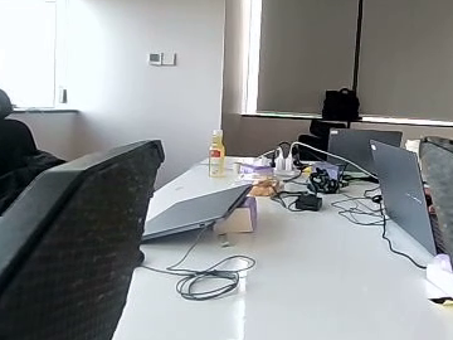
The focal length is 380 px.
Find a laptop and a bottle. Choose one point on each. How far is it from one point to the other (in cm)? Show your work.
Laptop: pixel (397, 163), depth ≈ 95.8 cm
Bottle: pixel (218, 150), depth ≈ 153.8 cm
Difference across the image ≈ 54.5 cm
Depth difference = 153.8 - 95.8 = 58.0 cm
Straight-line distance = sqrt(difference across the image^2 + depth difference^2) = sqrt(54.5^2 + 58.0^2) = 79.6 cm
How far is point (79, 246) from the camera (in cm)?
6.5
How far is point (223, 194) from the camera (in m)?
1.022
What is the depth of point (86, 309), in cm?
6.7
